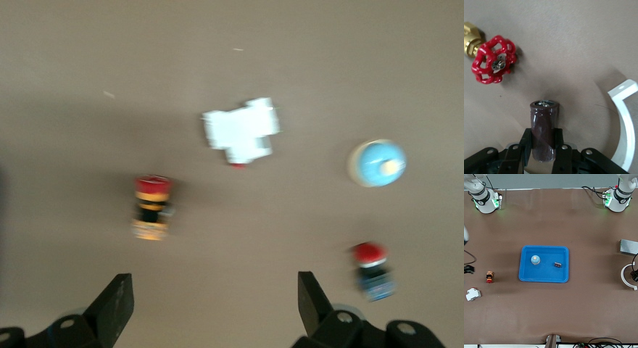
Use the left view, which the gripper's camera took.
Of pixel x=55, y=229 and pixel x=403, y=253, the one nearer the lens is pixel x=55, y=229.
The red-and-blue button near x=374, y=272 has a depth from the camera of 39.9 cm.
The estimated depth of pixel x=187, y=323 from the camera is 41.4 cm.
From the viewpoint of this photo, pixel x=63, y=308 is 39.1 cm away.
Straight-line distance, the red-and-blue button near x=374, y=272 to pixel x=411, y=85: 26.2 cm.
